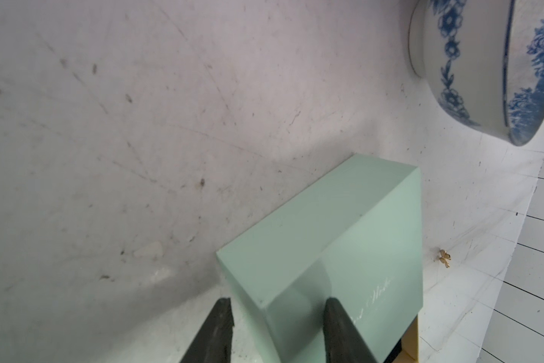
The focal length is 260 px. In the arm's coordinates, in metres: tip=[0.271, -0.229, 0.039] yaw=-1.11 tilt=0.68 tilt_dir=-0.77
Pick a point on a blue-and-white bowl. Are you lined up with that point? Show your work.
Blue-and-white bowl: pixel (497, 38)
Spot straight below the gripper: (265, 307)
Offset right in the image ≈ 0.085 m
Offset up in the image ≈ 0.091 m
Image right, in the arm's axes = (cos(yaw), sin(yaw)) = (cos(-1.11), sin(-1.11)) = (0.445, -0.896)
Image up, in the arm's axes = (-sin(yaw), cos(yaw)) = (0.896, 0.445)
Move = offset right × image right + offset up × image up = 0.085 × (0.445, -0.896) + 0.091 × (0.896, 0.445) = (0.119, -0.036) m
New position = tip + move = (0.271, -0.229) + (0.119, -0.036) = (0.390, -0.265) m
Distance to move = √(0.119² + (-0.036)²) = 0.124 m
Lined up (within 0.02 m)? 0.124 ≥ 0.02, so no
